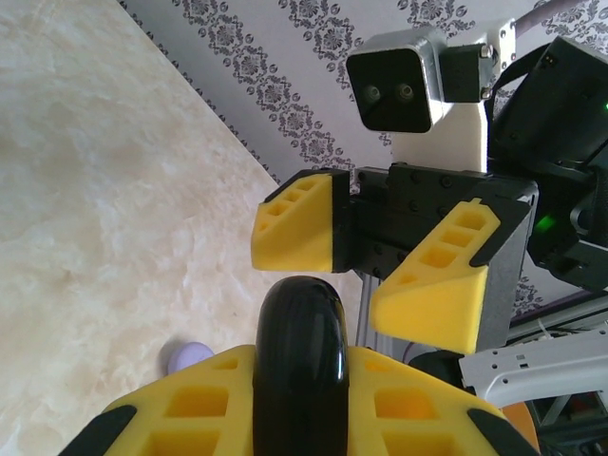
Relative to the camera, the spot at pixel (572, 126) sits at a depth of 19.4 centimeters.
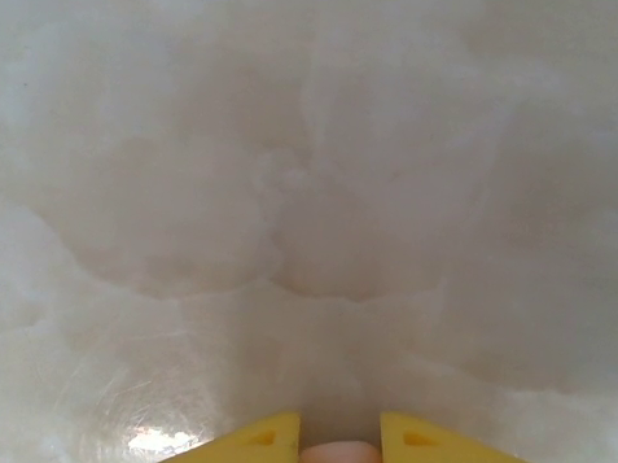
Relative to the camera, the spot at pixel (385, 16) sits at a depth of 7.9 centimeters.
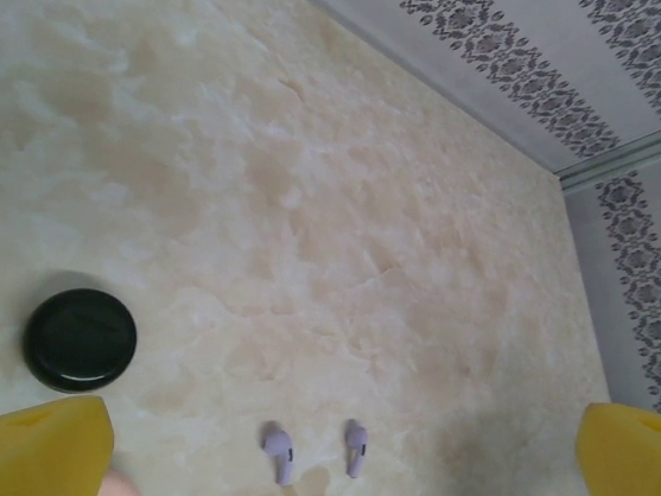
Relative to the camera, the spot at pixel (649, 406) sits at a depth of 70.1 centimeters.
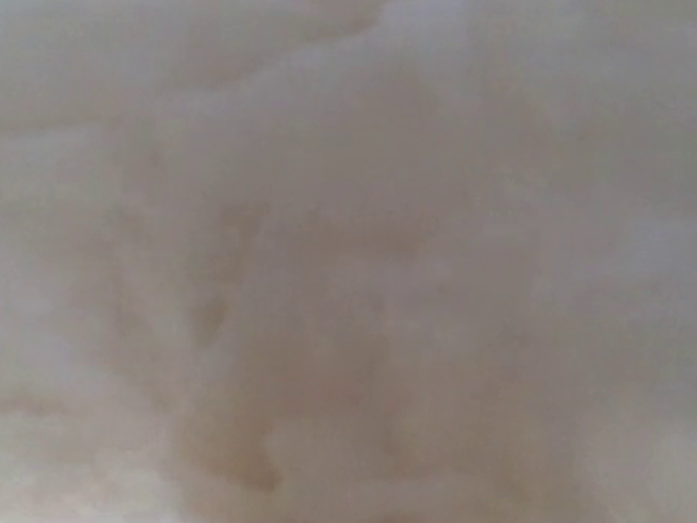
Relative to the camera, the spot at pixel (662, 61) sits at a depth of 9.1 centimeters.
